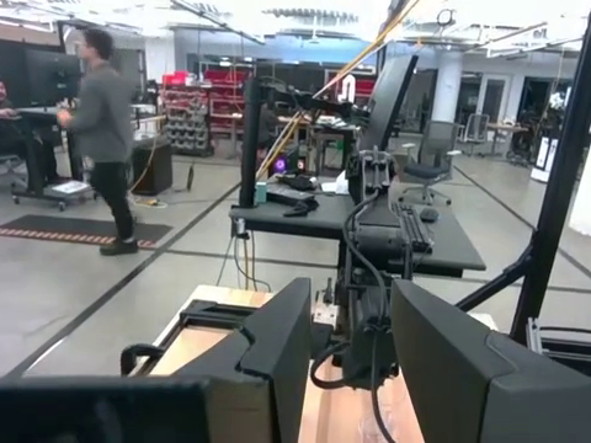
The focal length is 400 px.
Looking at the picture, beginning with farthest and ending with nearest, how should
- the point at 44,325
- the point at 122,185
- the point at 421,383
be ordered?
the point at 122,185
the point at 44,325
the point at 421,383

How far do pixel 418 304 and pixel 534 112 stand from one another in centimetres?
571.3

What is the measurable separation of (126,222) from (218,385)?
302.4 centimetres

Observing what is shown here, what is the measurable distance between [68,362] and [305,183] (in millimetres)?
1272

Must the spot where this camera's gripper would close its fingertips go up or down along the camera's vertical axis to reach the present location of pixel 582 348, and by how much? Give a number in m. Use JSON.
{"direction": "down", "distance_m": 0.260}

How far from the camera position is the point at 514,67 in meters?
4.68

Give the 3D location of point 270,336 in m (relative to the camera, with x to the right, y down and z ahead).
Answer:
(-0.004, 0.021, 0.072)

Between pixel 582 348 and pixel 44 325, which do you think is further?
pixel 44 325

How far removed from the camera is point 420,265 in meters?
1.27

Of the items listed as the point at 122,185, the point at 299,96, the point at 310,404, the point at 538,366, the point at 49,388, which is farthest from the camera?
the point at 122,185

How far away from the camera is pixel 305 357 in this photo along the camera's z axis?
9.0 cm

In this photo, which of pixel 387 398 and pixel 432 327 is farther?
pixel 387 398

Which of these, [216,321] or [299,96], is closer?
[216,321]

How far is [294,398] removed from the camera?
0.08 metres

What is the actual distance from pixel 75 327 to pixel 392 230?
197.5 centimetres

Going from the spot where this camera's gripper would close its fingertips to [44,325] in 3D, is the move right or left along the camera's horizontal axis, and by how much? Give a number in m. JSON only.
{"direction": "left", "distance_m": 1.233}

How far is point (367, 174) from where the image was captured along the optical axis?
1.964 feet

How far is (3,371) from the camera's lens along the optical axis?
65.74 inches

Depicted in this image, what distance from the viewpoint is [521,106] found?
4803 mm

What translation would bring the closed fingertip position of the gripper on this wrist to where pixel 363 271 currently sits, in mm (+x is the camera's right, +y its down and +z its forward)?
(67, 40, 373)

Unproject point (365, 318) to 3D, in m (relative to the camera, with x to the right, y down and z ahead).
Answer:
(0.079, 0.109, 0.446)

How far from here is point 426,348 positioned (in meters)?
0.08

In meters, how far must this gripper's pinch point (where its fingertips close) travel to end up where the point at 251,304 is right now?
0.85

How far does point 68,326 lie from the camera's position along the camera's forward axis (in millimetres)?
1987

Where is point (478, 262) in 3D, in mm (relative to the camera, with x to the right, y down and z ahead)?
(596, 135, 1266)

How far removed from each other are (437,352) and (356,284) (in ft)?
1.36

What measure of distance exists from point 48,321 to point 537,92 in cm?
539.7
